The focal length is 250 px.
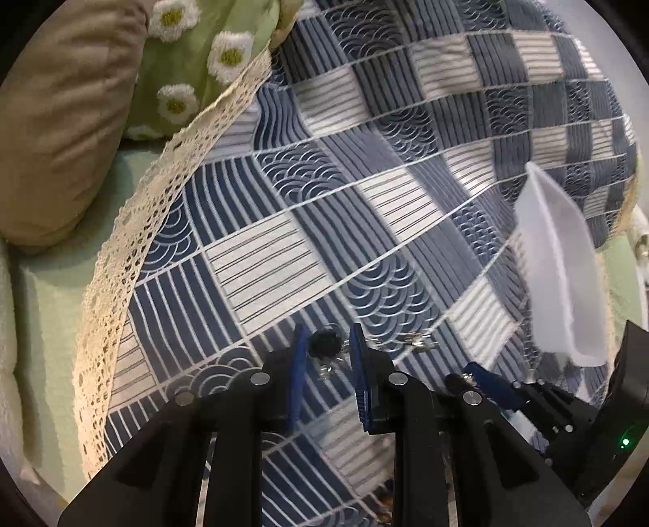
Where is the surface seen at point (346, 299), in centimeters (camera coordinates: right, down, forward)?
(1.7, 2.2, 18.3)

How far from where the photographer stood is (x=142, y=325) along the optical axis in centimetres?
14.0

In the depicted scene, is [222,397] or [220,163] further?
[220,163]

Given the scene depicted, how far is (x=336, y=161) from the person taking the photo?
0.771ft

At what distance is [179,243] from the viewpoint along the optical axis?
0.551ft

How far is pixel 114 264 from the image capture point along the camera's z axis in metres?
0.130

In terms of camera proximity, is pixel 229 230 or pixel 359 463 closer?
pixel 359 463

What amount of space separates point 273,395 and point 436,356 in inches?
6.13

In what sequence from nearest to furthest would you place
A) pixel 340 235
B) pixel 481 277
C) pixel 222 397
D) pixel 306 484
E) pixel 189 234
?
pixel 222 397 → pixel 306 484 → pixel 189 234 → pixel 340 235 → pixel 481 277

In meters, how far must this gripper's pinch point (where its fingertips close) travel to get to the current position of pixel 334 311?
0.047

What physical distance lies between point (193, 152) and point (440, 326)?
24.5 centimetres

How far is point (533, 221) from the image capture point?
0.770 feet

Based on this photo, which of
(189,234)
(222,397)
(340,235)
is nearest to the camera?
(222,397)

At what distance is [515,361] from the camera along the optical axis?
7.63 inches

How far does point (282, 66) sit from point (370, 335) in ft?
0.928

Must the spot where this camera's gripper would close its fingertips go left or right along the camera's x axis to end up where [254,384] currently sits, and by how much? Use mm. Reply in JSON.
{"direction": "left", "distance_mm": 23}

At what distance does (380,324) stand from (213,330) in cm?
12.0

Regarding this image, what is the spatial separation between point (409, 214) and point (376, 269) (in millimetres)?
74

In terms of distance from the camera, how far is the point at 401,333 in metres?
0.182

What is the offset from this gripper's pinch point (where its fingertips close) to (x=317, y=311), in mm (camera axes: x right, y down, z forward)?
(-4, -5, 44)

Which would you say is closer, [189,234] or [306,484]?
[306,484]

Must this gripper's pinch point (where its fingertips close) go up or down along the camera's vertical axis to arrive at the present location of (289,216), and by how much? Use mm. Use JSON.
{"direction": "up", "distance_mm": 78}

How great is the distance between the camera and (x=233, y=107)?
0.537 feet

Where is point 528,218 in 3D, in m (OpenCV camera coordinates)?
(0.276, -0.069, 0.248)

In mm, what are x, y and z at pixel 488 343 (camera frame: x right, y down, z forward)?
(159, 72, 196)

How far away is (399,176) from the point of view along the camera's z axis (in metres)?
0.246

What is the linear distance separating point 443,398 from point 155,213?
205 mm
